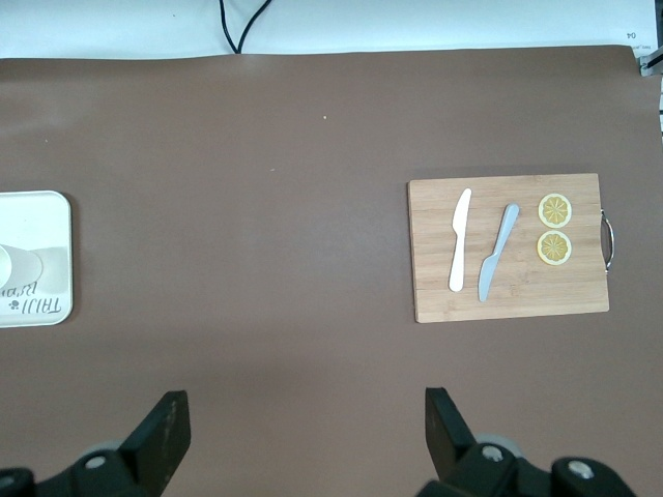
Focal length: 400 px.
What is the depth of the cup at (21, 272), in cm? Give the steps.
Real size ≈ 5.7 cm
Opposite edges: (21, 249), (21, 286)
Size in the image = 286 − 249 = 37 px
Depth = focal length × real size / size in the image = 400 × 5.7 / 37 = 61.6 cm
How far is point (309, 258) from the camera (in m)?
0.67
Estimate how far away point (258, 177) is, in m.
0.68
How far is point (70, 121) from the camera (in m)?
0.67
